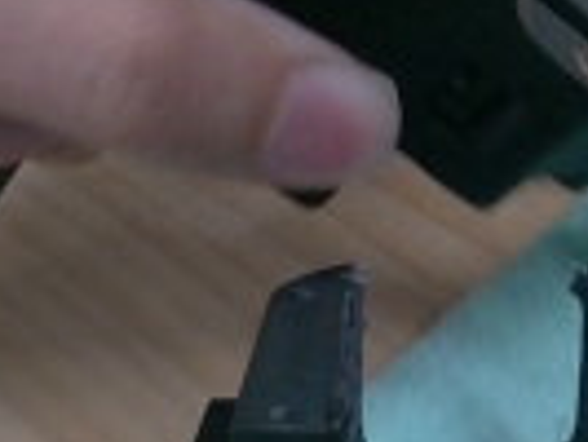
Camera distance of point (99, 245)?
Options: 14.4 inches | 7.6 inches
7.6 inches

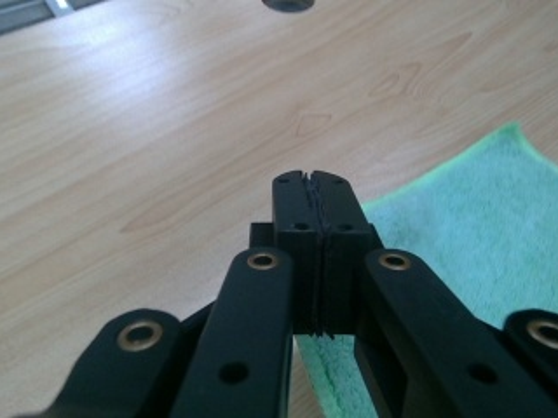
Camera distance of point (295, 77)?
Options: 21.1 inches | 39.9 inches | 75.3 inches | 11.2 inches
11.2 inches

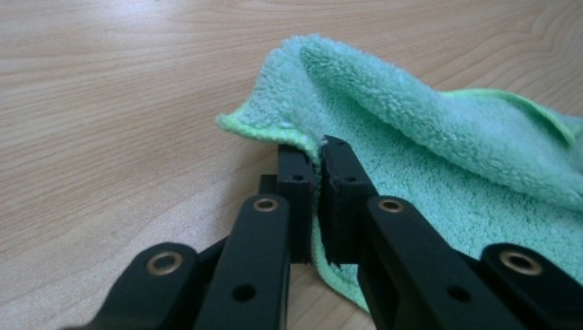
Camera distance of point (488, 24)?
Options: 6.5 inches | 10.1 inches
10.1 inches

